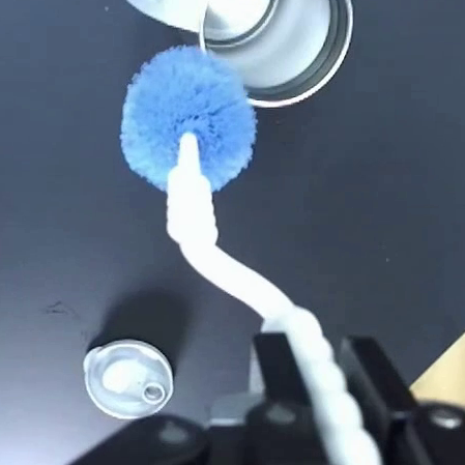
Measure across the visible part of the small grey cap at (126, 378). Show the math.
True size: about 8.8 cm
Endpoints: (86, 386), (172, 371)
Apparent size = sqrt((172 - 86)^2 + (386 - 371)^2) = 87 px
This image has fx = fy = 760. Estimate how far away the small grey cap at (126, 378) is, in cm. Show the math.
Distance from the camera = focal length * true size / apparent size = 760 * 8.8 / 87 = 76.9 cm
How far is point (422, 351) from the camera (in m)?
0.803
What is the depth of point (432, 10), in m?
0.642
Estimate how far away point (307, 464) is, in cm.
10.7
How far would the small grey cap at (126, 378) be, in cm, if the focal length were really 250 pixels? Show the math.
Distance from the camera = focal length * true size / apparent size = 250 * 8.8 / 87 = 25.3 cm
